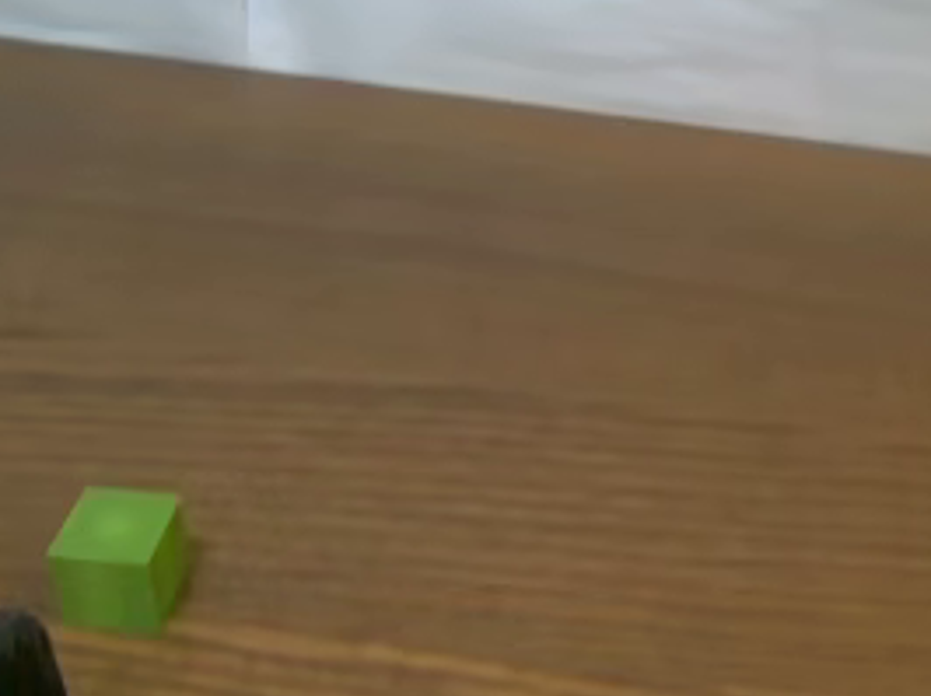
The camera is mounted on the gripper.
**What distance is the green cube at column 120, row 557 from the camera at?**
29.9 cm.

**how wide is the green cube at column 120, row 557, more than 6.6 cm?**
Nope.

